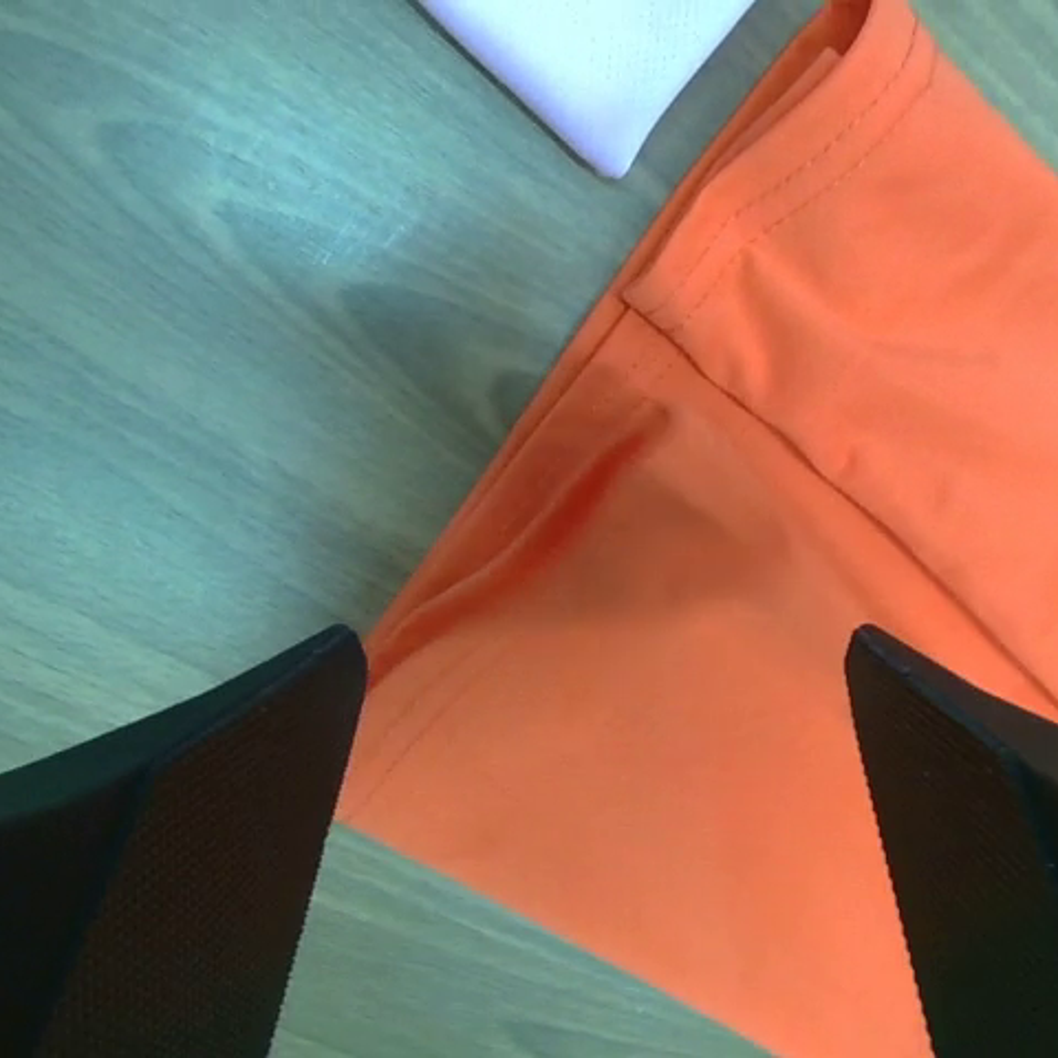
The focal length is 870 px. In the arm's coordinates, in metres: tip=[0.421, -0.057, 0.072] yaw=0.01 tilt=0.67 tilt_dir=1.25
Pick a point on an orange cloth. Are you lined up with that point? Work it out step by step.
Orange cloth: at (878, 386)
Going straight down, the gripper lands at: (549, 562)
Gap right in the picture ≈ 0.078 m
Gap up in the picture ≈ 0.039 m
Picture right, in the arm's axes = (cos(yaw), sin(yaw)) = (cos(0.01), sin(0.01)) = (1.000, 0.010)
Picture up, in the arm's axes = (-sin(yaw), cos(yaw)) = (-0.010, 1.000)
Move = gap right × picture right + gap up × picture up = 0.078 × (1.000, 0.010) + 0.039 × (-0.010, 1.000) = (0.078, 0.040) m
Target = tip + move = (0.421, -0.057) + (0.078, 0.040) = (0.499, -0.017) m
Distance to move = √(0.078² + 0.040²) = 0.088 m
Lined up (within 0.02 m)? 0.088 ≥ 0.02, so no
